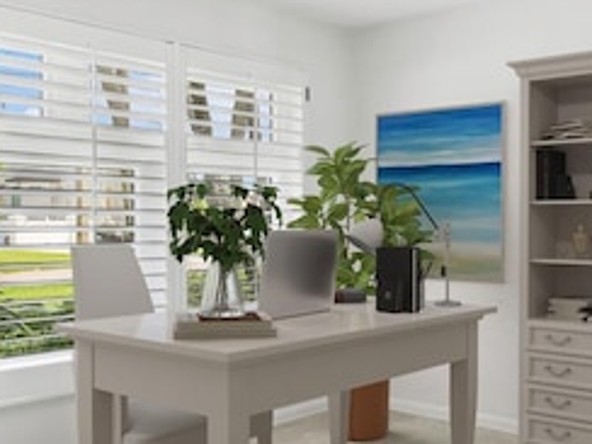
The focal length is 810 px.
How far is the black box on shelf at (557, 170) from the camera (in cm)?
435.5
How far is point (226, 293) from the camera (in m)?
2.391
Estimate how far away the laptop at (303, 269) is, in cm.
268.2
